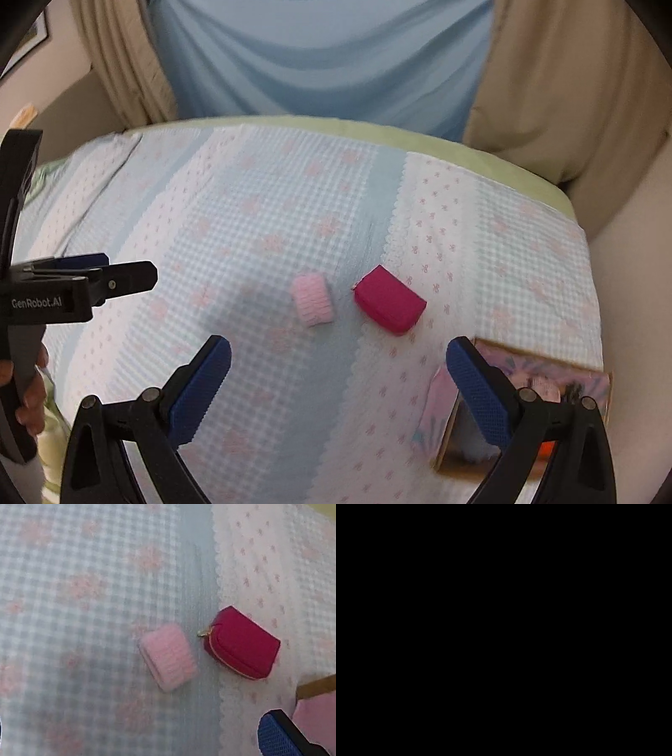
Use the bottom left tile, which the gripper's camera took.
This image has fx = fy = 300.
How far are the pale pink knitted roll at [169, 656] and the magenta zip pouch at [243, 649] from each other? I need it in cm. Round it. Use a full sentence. Between the pale pink knitted roll at [169, 656] and the magenta zip pouch at [243, 649], the distance is 11 cm.
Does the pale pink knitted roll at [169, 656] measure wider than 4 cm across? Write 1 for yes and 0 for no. 1
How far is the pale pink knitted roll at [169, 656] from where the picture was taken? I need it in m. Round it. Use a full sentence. The pale pink knitted roll at [169, 656] appears at a camera distance of 0.37 m.
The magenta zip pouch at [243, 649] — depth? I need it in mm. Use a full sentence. The depth of the magenta zip pouch at [243, 649] is 394 mm.
